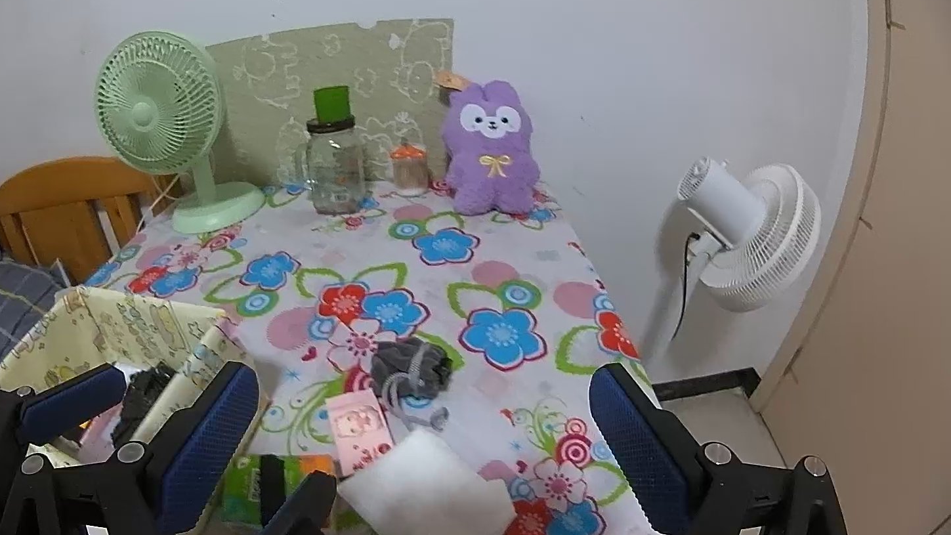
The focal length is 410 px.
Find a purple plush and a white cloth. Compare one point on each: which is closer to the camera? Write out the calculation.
Purple plush: at (486, 128), depth ≈ 56.8 cm
White cloth: at (431, 508), depth ≈ 20.5 cm
Comparison: 20.5 < 56.8
Closer: white cloth
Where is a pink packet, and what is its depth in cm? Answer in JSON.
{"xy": [358, 425], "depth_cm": 27.4}
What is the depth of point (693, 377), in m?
1.009
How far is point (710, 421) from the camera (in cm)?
95.9
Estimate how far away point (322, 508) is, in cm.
8.9
